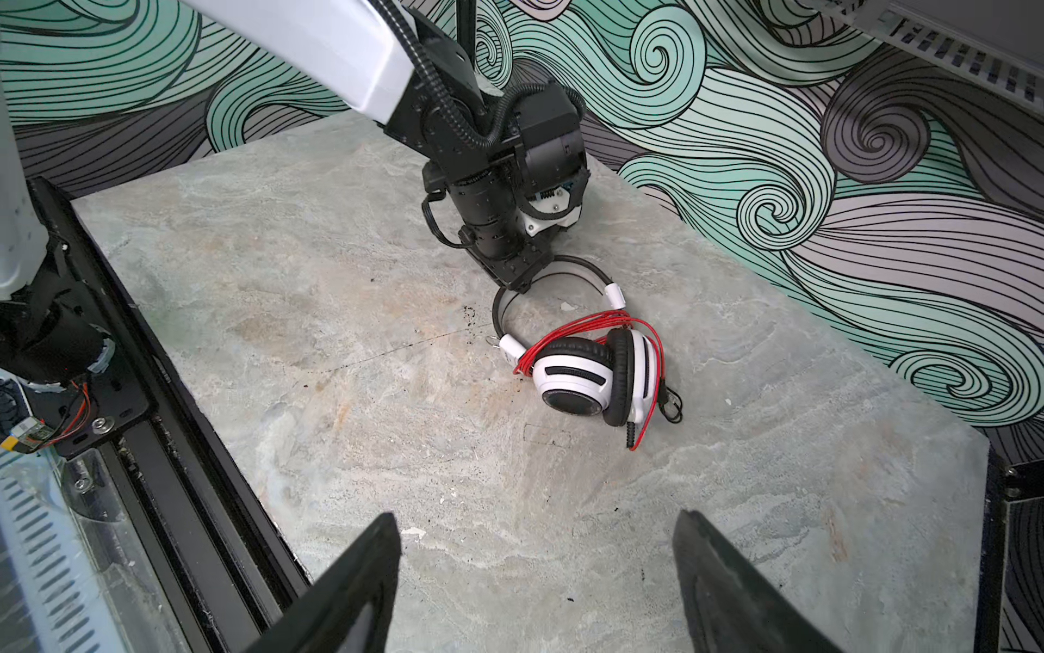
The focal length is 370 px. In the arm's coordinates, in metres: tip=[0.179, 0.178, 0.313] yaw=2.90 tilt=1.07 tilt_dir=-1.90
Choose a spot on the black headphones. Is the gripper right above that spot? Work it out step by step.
Black headphones: at (592, 377)
Going straight down, the gripper lands at: (480, 572)
Gap right in the picture ≈ 0.100 m
Gap up in the picture ≈ 0.157 m
Picture right, in the arm's axes = (cos(yaw), sin(yaw)) = (cos(2.90), sin(2.90)) = (-0.971, 0.239)
Picture up, in the arm's axes = (-sin(yaw), cos(yaw)) = (-0.239, -0.971)
Move = gap right × picture right + gap up × picture up = 0.100 × (-0.971, 0.239) + 0.157 × (-0.239, -0.971) = (-0.135, -0.129) m
Target = tip + move = (0.179, 0.178) + (-0.135, -0.129) = (0.044, 0.049) m
Distance to move = √((-0.135)² + (-0.129)²) = 0.187 m
Lined up (within 0.02 m)? 0.187 ≥ 0.02, so no
